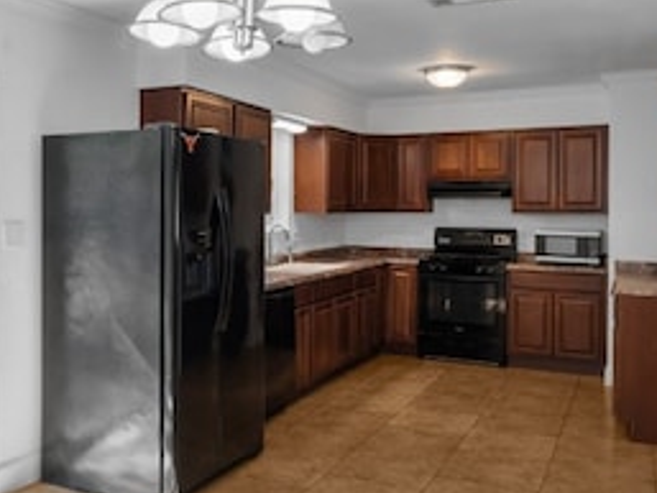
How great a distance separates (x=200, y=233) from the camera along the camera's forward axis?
3669mm

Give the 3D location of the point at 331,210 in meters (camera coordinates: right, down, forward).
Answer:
(-0.01, -0.33, 6.90)

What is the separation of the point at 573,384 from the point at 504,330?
71 centimetres

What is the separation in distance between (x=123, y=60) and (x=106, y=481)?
2348mm

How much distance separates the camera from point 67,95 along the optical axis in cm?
397

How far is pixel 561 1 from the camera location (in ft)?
13.3

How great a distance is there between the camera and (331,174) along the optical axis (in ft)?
22.4

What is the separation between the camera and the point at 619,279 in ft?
17.6

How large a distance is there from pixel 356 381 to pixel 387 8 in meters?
3.05

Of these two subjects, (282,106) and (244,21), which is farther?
(282,106)

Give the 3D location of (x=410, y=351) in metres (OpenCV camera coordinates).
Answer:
(0.69, 0.92, 7.10)

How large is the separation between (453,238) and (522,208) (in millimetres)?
696

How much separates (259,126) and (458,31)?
1.43 meters

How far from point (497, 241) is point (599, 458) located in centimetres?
302

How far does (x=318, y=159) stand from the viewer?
22.2 ft

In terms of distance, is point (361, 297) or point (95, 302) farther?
point (361, 297)

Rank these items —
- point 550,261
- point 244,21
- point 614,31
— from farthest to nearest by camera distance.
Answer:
point 550,261
point 614,31
point 244,21

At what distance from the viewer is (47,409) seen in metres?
3.84

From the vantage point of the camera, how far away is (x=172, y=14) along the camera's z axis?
6.66 feet

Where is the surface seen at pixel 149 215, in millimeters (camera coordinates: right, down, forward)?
(-837, -145, 3493)

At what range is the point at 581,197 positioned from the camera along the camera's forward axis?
6.87m

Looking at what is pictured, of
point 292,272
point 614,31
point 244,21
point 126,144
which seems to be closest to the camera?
point 244,21

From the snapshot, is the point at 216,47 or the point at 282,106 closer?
the point at 216,47
